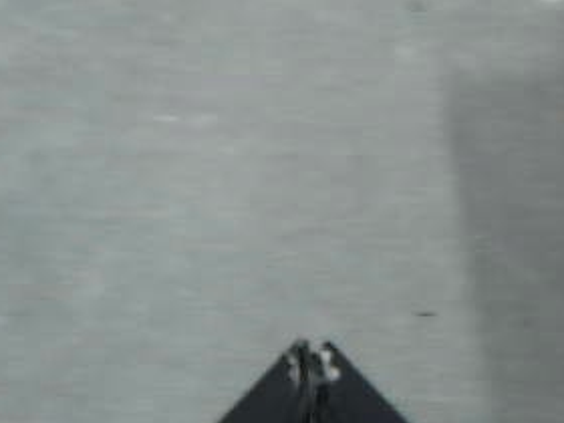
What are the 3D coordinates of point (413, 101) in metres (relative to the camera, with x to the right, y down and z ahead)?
(0.061, -0.051, 0.417)

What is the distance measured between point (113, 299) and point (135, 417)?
54 millimetres

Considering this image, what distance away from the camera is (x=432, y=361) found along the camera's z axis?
0.947 ft

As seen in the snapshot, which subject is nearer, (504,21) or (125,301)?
(125,301)

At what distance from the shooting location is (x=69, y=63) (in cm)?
45.3

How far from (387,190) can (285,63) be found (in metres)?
0.116

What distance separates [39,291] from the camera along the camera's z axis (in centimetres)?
31.9

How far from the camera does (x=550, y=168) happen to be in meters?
0.370

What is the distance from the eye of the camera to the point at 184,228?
34.5 centimetres

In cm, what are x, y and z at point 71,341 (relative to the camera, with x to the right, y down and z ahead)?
(-6.8, 4.2, 29.9)

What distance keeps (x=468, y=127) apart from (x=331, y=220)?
0.293 feet

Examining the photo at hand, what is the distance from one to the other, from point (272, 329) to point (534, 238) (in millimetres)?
106

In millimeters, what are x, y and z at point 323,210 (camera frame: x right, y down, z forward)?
(16, 0, 352)

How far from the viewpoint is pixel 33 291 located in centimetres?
31.9

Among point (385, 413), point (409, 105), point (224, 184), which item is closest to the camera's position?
point (385, 413)

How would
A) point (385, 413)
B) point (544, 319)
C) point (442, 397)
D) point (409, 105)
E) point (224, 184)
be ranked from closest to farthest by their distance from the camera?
point (385, 413) < point (442, 397) < point (544, 319) < point (224, 184) < point (409, 105)

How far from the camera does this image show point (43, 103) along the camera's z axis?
1.384ft

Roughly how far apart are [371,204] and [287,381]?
0.794ft

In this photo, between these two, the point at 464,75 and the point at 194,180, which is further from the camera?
the point at 464,75

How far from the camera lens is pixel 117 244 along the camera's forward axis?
33.8 centimetres

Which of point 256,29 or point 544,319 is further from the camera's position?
point 256,29

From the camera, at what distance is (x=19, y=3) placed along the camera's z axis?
0.513 m

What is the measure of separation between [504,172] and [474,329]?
0.093 m
